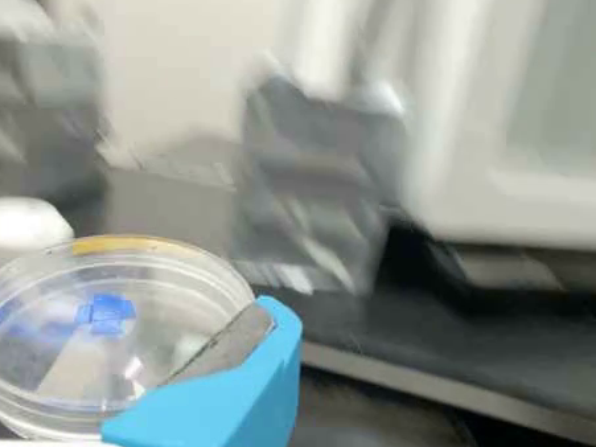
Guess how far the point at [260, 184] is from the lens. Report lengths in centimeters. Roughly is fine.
Somewhere near 33 centimeters.
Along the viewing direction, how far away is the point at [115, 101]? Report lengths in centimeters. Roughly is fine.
I'd say 124 centimeters.
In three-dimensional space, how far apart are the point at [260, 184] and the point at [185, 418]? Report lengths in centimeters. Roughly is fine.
They're about 25 centimeters apart.
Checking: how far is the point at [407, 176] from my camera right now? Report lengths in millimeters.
I'd estimate 338 millimeters.
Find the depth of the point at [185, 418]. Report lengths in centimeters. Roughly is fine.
Its depth is about 8 centimeters.
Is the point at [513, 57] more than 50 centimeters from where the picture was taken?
No
